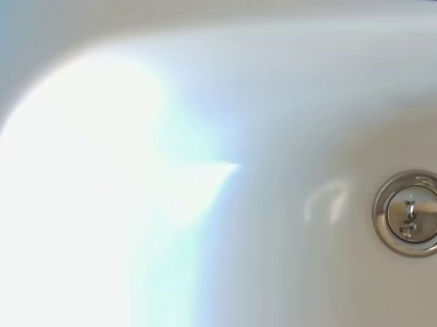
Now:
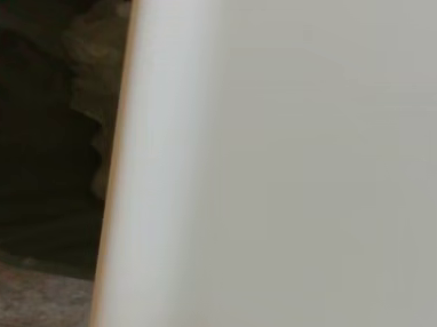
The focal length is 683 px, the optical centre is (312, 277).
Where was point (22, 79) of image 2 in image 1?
out of view
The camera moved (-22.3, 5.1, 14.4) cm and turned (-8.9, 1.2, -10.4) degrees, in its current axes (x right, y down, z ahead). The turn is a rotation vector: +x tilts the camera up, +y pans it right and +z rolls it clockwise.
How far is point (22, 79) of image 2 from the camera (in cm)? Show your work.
Same point in image 1: out of view, so can't triangulate
Depth ≈ 68.1 cm
